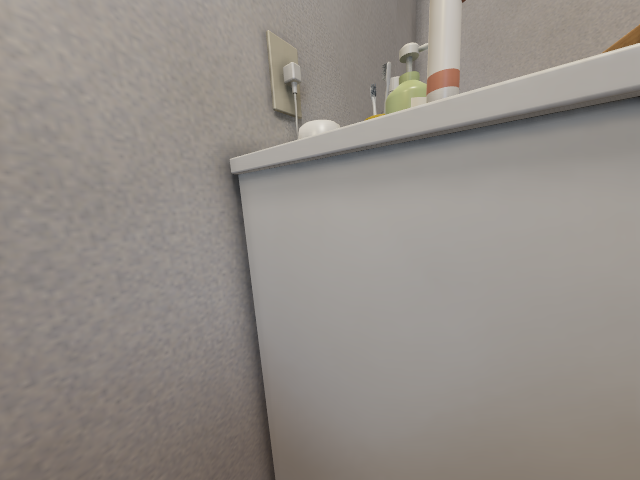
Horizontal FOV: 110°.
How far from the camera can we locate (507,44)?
2.582ft

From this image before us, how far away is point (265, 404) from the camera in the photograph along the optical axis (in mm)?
426

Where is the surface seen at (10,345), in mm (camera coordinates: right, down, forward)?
(-265, 90, 194)

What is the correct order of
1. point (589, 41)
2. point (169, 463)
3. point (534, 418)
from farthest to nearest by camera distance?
1. point (589, 41)
2. point (169, 463)
3. point (534, 418)

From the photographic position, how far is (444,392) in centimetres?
20.7

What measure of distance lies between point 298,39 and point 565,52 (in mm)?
884

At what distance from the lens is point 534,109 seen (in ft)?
0.435

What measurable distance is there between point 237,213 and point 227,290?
0.120m

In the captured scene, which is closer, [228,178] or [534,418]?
[534,418]

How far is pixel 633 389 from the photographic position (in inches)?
5.36

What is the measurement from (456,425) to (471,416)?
0.020 meters

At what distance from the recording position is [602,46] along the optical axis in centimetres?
66.8

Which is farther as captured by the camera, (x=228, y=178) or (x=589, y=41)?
(x=589, y=41)

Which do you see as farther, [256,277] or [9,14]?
[256,277]

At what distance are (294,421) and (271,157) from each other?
405 mm

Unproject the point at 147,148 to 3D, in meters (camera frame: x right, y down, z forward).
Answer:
(-0.198, -0.105, 0.260)

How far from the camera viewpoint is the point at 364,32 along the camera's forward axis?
620 mm

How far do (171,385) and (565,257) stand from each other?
1.382ft

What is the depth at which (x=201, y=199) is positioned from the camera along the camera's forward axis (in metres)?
0.310

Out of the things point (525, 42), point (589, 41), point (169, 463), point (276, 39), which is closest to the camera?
point (169, 463)

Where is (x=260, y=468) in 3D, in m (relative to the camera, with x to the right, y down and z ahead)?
(-0.112, 0.430, 0.427)

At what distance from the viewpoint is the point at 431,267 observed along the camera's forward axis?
19.5 centimetres

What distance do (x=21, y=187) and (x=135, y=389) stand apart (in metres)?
0.235
